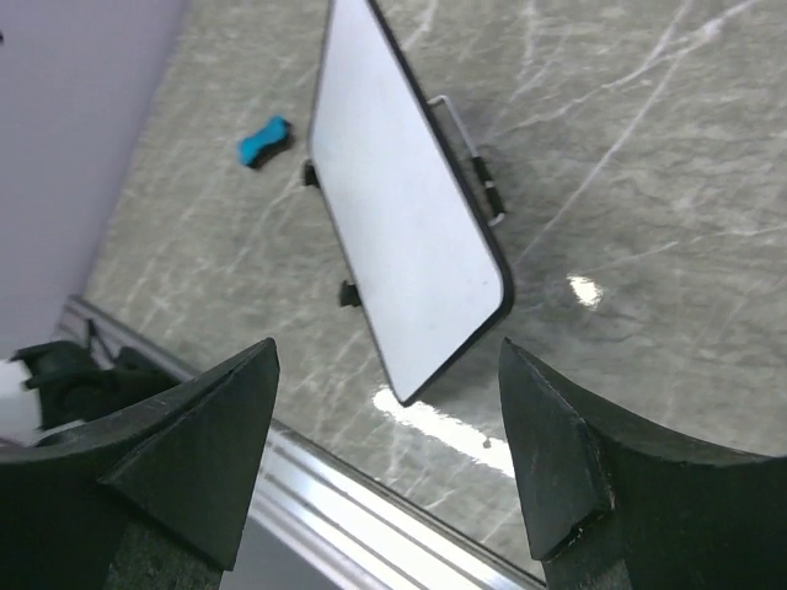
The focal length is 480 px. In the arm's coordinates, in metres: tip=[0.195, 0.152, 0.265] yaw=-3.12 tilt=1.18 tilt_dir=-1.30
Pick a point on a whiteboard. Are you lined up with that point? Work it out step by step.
Whiteboard: pixel (424, 258)
Spot straight below the gripper: (575, 384)
Offset right in the image ≈ -0.062 m
Offset up in the image ≈ 0.076 m
Image right, in the arm's axes = (cos(yaw), sin(yaw)) = (cos(-3.12), sin(-3.12)) = (-1.000, -0.022)
Image up, in the arm's axes = (-sin(yaw), cos(yaw)) = (0.022, -1.000)
Move = offset right × image right + offset up × image up = -0.062 × (-1.000, -0.022) + 0.076 × (0.022, -1.000) = (0.064, -0.075) m
Goal = tip + move = (0.195, 0.152) + (0.064, -0.075) = (0.259, 0.077) m
Distance to move = √(0.064² + (-0.075)²) = 0.099 m
Lined up (within 0.02 m)? 0.099 ≥ 0.02, so no
